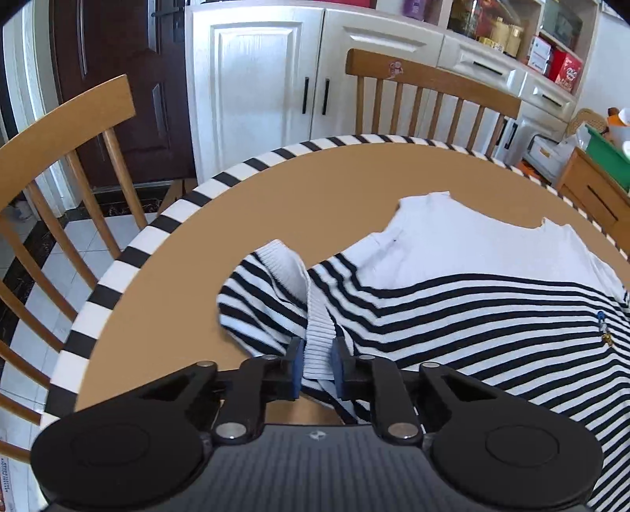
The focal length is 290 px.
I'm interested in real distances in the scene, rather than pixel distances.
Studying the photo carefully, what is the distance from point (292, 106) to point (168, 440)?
1.059m

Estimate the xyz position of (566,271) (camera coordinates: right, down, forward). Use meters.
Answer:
(0.322, 0.004, 0.275)

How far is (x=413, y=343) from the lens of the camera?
193 mm

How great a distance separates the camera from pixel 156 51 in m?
0.997

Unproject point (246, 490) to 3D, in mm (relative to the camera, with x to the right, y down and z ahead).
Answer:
(-13, 41, 41)

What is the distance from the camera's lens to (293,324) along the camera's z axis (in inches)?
7.01

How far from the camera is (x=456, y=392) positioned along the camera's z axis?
0.078 m

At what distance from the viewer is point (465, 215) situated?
301mm

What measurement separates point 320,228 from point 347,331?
0.123 metres

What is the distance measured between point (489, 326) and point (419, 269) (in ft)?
0.256

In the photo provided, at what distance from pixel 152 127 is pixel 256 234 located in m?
1.558

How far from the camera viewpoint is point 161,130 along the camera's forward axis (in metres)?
1.327

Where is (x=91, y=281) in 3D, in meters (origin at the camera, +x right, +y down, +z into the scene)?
(-0.317, 0.019, 0.321)

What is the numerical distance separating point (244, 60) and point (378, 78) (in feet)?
1.713

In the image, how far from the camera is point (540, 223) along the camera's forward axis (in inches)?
13.95

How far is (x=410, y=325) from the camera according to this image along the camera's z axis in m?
0.202

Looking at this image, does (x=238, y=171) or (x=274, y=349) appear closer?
(x=274, y=349)

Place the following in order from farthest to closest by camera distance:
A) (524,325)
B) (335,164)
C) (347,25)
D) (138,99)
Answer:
1. (138,99)
2. (347,25)
3. (335,164)
4. (524,325)

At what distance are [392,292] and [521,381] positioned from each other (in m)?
0.131

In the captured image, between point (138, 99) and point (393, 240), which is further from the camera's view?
point (138, 99)

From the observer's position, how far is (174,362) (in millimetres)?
176

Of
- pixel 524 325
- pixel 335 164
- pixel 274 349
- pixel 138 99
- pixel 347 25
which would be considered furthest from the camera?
pixel 138 99

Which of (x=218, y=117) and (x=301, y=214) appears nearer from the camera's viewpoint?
(x=301, y=214)
